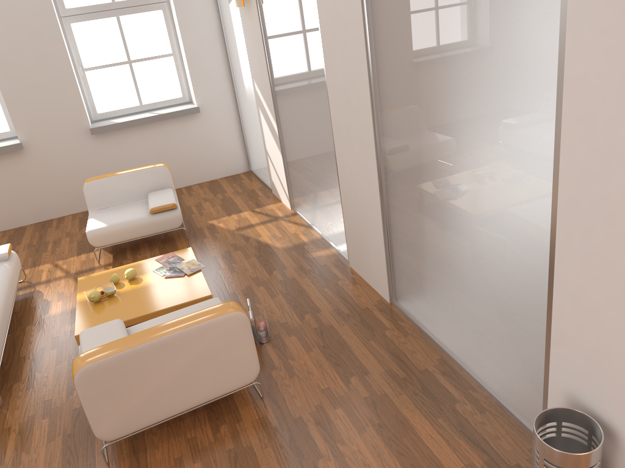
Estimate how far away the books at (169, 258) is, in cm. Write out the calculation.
Edges: (155, 260), (184, 260)
Actual size ≈ 25.6 cm
Apparent size = 184 - 155 = 29 px
Focal length ≈ 540 px
Distance = focal length × actual size / apparent size = 540 × 25.6 / 29 = 476.7 cm
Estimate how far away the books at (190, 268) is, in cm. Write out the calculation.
Edges: (176, 265), (205, 266)
Actual size ≈ 24.3 cm
Apparent size = √((205 - 176)² + (266 - 265)²) = 29 px
Distance = focal length × actual size / apparent size = 540 × 24.3 / 29 = 452.5 cm
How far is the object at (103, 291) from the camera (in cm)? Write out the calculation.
Edges: (86, 298), (115, 287)
Actual size ≈ 24.9 cm
Apparent size = √((115 - 86)² + (298 - 287)²) = 31 px
Distance = focal length × actual size / apparent size = 540 × 24.9 / 31 = 433.7 cm
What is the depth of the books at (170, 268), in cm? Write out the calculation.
Edges: (154, 270), (181, 262)
Actual size ≈ 24.4 cm
Apparent size = √((181 - 154)² + (270 - 262)²) = 28 px
Distance = focal length × actual size / apparent size = 540 × 24.4 / 28 = 470.6 cm
